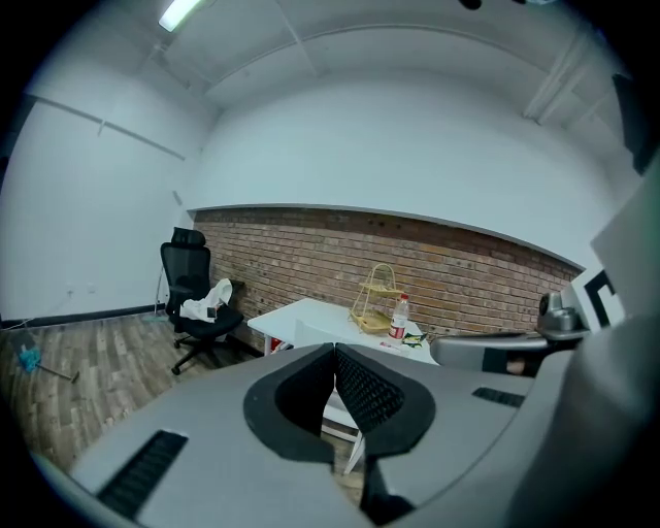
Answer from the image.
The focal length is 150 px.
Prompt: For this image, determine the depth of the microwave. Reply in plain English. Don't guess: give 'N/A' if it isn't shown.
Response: N/A

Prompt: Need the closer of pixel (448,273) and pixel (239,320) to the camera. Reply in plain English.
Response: Comparing pixel (448,273) and pixel (239,320), the smaller distance from the camera belongs to pixel (448,273).

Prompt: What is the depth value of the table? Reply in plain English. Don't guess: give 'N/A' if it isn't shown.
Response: The table has a depth from the camera of 83.2 cm.

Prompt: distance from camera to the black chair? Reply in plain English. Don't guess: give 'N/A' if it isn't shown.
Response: In camera coordinates, the black chair has a depth of 105.7 cm.

